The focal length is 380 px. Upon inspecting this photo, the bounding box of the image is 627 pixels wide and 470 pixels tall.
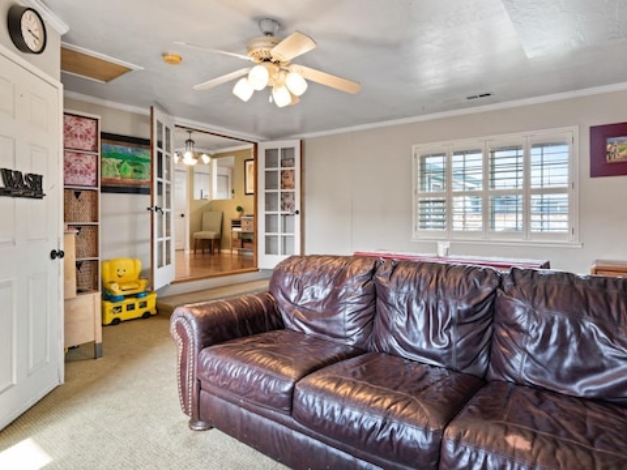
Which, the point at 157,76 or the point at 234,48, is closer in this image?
the point at 234,48

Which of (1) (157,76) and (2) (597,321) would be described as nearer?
(2) (597,321)

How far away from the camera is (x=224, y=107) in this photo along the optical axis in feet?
15.8

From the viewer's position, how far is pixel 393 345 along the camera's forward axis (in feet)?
6.68

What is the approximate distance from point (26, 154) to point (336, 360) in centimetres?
224

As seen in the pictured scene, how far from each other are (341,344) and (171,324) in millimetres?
999

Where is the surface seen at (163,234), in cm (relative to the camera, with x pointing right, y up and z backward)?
(-182, 1, -489)

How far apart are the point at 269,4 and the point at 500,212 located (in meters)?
3.42

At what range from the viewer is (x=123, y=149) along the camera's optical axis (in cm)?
483

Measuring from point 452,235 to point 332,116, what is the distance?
225 centimetres

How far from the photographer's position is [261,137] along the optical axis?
6.49m

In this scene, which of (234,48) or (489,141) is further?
(489,141)

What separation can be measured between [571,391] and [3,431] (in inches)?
115

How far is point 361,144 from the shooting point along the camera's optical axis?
18.5ft

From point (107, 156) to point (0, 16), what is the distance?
99.0 inches

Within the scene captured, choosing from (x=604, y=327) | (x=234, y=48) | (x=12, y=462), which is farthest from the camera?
(x=234, y=48)

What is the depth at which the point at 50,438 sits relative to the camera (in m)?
2.20

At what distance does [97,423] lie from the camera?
7.65ft

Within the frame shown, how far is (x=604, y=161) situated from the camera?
3736 millimetres

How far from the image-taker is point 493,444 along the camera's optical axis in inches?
45.8

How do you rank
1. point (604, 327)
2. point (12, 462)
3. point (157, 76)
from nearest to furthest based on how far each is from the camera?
point (604, 327), point (12, 462), point (157, 76)

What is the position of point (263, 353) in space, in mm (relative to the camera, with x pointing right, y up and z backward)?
(-251, -609, -1999)

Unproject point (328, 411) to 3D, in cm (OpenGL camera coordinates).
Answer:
(7, -72, -156)
